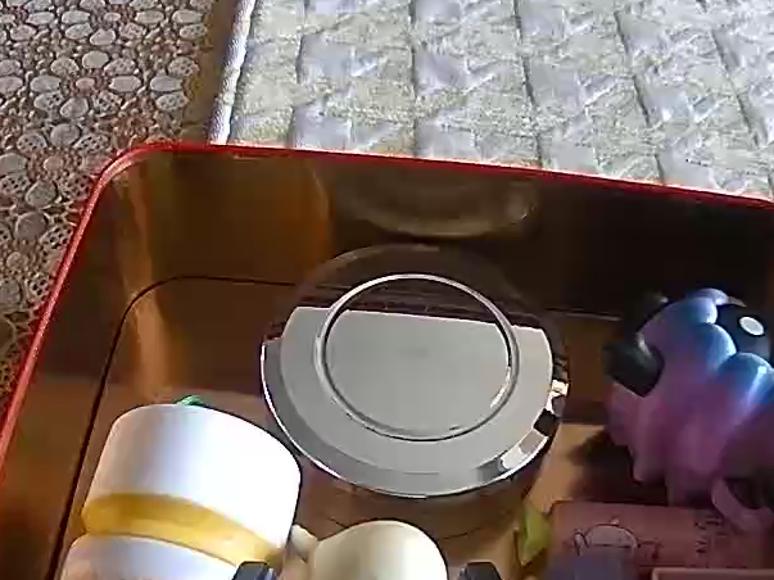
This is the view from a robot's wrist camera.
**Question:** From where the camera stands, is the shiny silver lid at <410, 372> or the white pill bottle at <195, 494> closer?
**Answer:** Going with the white pill bottle.

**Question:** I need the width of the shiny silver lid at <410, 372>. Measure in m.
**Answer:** Best guess: 0.071 m.

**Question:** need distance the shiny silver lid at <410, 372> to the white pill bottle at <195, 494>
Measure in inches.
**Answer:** roughly 2.6 in

